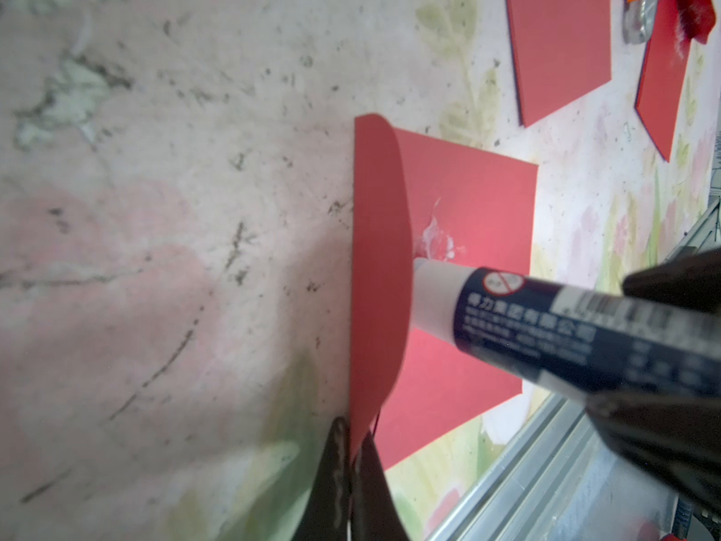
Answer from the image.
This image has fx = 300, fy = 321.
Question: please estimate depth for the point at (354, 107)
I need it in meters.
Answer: 0.087 meters

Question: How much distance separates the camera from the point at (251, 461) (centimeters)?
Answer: 8.2 centimeters

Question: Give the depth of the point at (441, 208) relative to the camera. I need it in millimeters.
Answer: 114 millimeters

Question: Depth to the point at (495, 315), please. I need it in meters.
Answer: 0.079 meters

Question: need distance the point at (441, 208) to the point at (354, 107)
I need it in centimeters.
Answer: 4.7 centimeters

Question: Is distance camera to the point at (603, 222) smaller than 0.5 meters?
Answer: Yes

